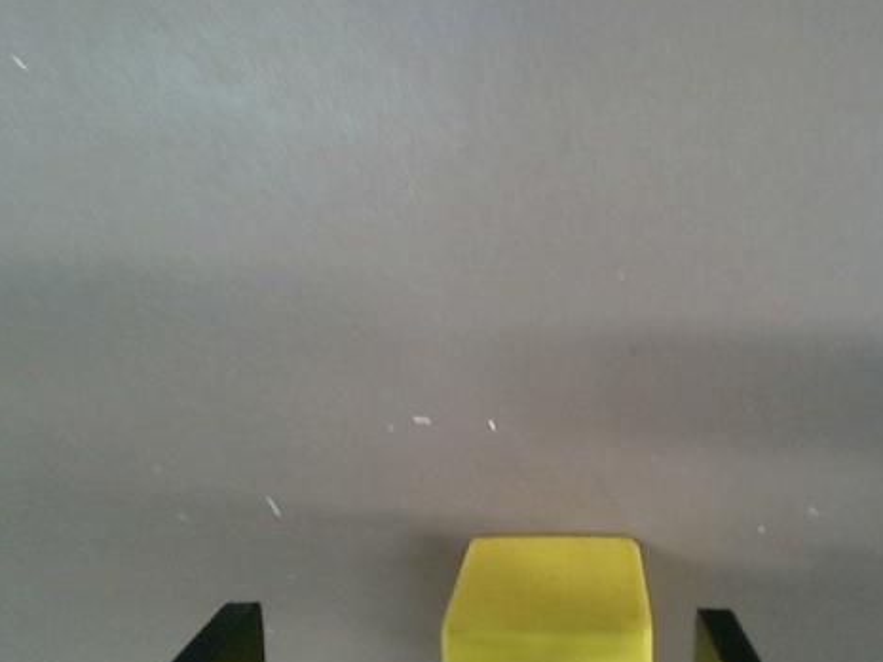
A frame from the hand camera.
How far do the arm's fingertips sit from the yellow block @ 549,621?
Close to 0.018 metres.
